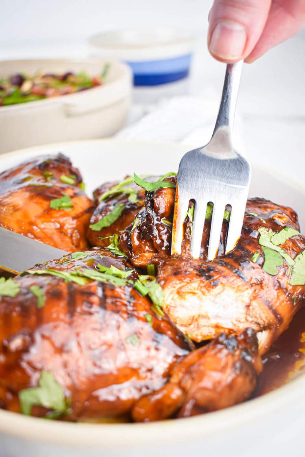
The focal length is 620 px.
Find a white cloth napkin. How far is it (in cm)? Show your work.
Position in the image: (179, 120)
Opposite edges: (116, 135), (241, 119)
Apparent span = √((241 − 116)² + (135 − 119)²) = 126 px
True span ≈ 8.5 cm
Distance = focal length × true span ÷ apparent span = 620 × 8.5 ÷ 126 = 41.8 cm
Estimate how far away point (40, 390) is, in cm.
18.5
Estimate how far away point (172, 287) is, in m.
0.22
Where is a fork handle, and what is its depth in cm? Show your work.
Position in the image: (229, 98)
Opposite edges: (212, 137), (237, 62)
Apparent span = √((237 − 212)² + (137 − 62)²) = 79 px
True span ≈ 3.0 cm
Distance = focal length × true span ÷ apparent span = 620 × 3.0 ÷ 79 = 23.5 cm
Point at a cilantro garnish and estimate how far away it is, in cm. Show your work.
Position in the image: (59, 275)
Opposite edges: (25, 270), (86, 280)
Apparent span = √((86 − 25)² + (280 − 270)²) = 62 px
True span ≈ 2.1 cm
Distance = focal length × true span ÷ apparent span = 620 × 2.1 ÷ 62 = 21.0 cm
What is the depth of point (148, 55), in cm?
52.8
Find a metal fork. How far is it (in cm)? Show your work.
Position in the image: (214, 178)
Opposite edges: (196, 258), (236, 63)
Apparent span = √((236 − 196)² + (258 − 63)²) = 199 px
True span ≈ 7.4 cm
Distance = focal length × true span ÷ apparent span = 620 × 7.4 ÷ 199 = 23.1 cm
